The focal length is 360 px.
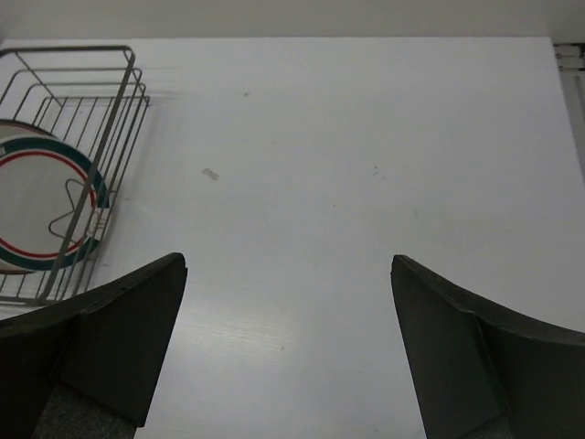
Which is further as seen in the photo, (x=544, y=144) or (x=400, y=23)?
(x=400, y=23)

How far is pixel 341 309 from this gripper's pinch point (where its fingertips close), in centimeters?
34.1

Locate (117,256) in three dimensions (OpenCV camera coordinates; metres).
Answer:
(-0.273, 0.059, 0.533)

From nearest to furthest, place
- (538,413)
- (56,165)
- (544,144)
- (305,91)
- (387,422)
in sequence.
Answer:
(538,413) → (387,422) → (56,165) → (544,144) → (305,91)

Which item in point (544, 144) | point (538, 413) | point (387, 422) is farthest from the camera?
point (544, 144)

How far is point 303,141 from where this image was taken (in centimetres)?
58.3

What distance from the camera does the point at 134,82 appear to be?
0.629m

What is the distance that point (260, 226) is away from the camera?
1.738ft

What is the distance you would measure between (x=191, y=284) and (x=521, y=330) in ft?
1.574

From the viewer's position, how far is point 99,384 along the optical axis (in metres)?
0.087

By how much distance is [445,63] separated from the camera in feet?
2.039

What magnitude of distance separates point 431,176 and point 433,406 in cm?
47.4

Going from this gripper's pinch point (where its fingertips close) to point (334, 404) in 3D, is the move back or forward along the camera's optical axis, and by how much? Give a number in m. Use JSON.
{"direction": "forward", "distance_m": 0.276}

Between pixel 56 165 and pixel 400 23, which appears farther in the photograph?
pixel 400 23

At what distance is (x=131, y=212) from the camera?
1.842ft

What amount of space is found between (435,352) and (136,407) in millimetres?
90

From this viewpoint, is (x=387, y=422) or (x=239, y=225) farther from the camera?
(x=239, y=225)

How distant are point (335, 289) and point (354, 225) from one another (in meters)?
0.096

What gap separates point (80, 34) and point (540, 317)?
94.5 cm

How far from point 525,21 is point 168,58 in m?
0.645

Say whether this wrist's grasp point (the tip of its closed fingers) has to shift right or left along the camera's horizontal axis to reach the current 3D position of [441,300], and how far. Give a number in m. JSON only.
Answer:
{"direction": "right", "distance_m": 0.044}

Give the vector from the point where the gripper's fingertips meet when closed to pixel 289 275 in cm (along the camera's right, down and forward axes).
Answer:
(-0.9, 6.2, 34.5)

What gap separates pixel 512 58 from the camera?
2.008 ft

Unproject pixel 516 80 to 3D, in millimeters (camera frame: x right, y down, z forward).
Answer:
(362, -228, 593)

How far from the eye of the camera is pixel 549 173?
0.519 meters

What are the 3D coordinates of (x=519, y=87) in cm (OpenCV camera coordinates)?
(36.2, -21.4, 58.6)

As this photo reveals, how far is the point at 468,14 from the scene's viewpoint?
599 millimetres
